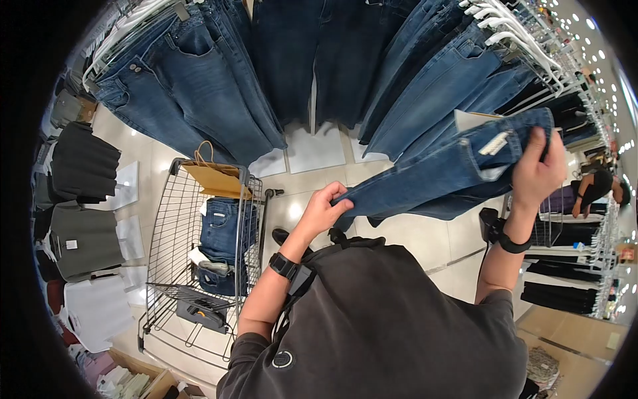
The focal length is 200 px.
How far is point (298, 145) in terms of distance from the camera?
1.436 m

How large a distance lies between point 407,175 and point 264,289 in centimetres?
32.3

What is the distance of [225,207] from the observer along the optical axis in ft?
2.598

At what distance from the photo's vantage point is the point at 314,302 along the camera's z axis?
0.305 meters

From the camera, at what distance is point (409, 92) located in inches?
23.30

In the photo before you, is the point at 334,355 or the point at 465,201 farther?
the point at 465,201

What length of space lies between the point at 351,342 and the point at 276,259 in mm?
232

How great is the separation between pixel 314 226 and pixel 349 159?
121.3cm

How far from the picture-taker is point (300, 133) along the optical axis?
143.8cm

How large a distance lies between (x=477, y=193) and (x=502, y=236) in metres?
0.102

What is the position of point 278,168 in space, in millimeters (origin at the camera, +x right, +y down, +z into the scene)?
(-463, -278, 1411)

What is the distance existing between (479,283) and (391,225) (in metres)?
1.192

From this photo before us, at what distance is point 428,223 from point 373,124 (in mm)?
1022

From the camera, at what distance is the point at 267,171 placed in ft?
4.533

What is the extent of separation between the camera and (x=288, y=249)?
0.376 metres

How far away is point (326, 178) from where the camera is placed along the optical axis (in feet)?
4.891

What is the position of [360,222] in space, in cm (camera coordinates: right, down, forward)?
(13.2, 11.8, 148.3)

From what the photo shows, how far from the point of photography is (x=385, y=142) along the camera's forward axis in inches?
40.52

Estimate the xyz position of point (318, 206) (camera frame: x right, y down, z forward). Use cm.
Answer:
(-4.5, -0.1, 38.2)
